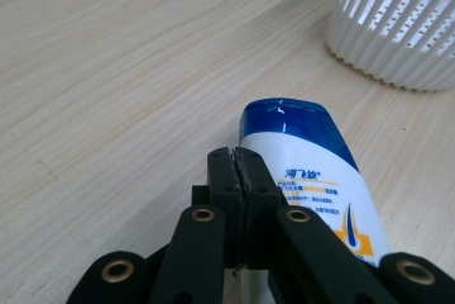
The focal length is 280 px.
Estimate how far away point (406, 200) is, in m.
0.144
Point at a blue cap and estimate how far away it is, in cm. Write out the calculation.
Location: (298, 118)
Opposite edges: (243, 113), (343, 139)
Apparent size = sqrt((343 - 243)**2 + (139 - 113)**2) = 103 px
Actual size ~ 4.3 cm
Depth = focal length * actual size / apparent size = 280 * 4.3 / 103 = 11.7 cm
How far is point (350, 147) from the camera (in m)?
0.160
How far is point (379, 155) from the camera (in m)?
0.158
